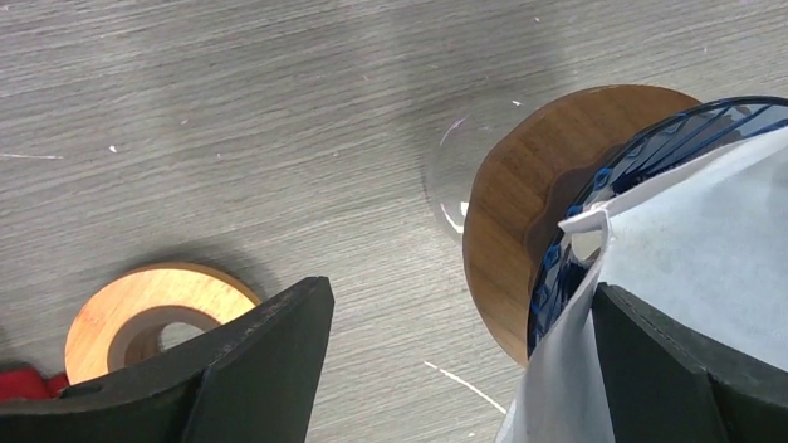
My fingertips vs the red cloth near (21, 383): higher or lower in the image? Higher
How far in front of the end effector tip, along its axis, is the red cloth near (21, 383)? Approximately 3.2 centimeters
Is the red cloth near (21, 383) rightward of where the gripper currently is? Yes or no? No
